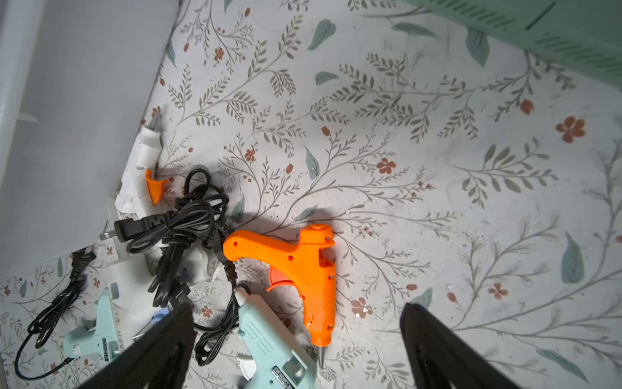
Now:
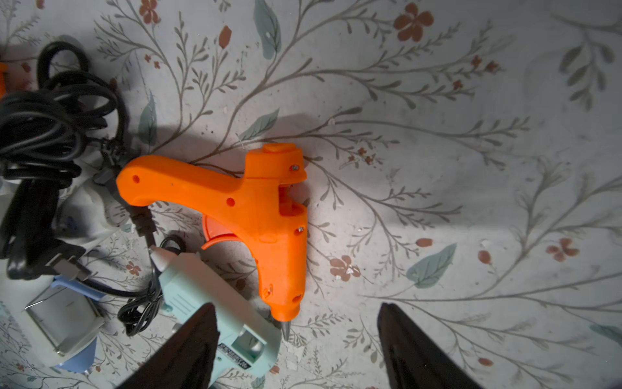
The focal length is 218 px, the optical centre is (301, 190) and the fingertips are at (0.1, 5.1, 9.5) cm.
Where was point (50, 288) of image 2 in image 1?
[150, 323]
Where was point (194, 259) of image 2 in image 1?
[260, 298]
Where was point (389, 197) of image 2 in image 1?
[385, 256]
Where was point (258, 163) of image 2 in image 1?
[307, 235]
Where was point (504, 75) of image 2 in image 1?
[436, 190]
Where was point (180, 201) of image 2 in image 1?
[259, 257]
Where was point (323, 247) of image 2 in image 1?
[346, 291]
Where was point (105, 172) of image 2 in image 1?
[216, 240]
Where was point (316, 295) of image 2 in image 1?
[342, 330]
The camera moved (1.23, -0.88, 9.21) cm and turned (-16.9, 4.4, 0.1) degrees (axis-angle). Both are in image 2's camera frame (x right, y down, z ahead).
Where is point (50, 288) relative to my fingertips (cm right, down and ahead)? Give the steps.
In image 1: (150, 323)
Lens distortion: small
Corrected for the turn = (150, 323) rotated by (16.9, -4.4, -0.1) degrees = (145, 251)
Parallax in x = 145 - 50 = 95 px
Pixels from centre = 145 - 301 = -156 px
Depth = (focal length * move right - pixels from centre * move ahead) / parallax = (218 * 1.23 - (-156) * 9.21) / 95 = (268.14 - (-1436.76)) / 95 = 1704.9 / 95 = 17.9 cm
Right of the camera ≈ -20.7 cm
Down from the camera ≈ 7.5 cm
Offset = (right, down, depth) - fingertips = (-20.7, 7.5, 17.9) - (0.1, 5.1, 9.5) = (-20.8, 2.4, 8.4) cm
Between the fingers? no
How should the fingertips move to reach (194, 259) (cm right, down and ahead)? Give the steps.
In image 1: (260, 298)
Lens distortion: small
Corrected for the turn = (260, 298) rotated by (16.9, -4.4, -0.1) degrees = (247, 227)
Parallax in x = 247 - 194 = 53 px
Pixels from centre = 247 - 301 = -54 px
Depth = (focal length * move right - pixels from centre * move ahead) / parallax = (218 * 1.23 - (-54) * 9.21) / 53 = (268.14 - (-497.34)) / 53 = 765.48 / 53 = 14.4 cm
Right of the camera ≈ -7.1 cm
Down from the camera ≈ 4.2 cm
Offset = (right, down, depth) - fingertips = (-7.1, 4.2, 14.4) - (0.1, 5.1, 9.5) = (-7.2, -0.9, 4.9) cm
Between the fingers? no
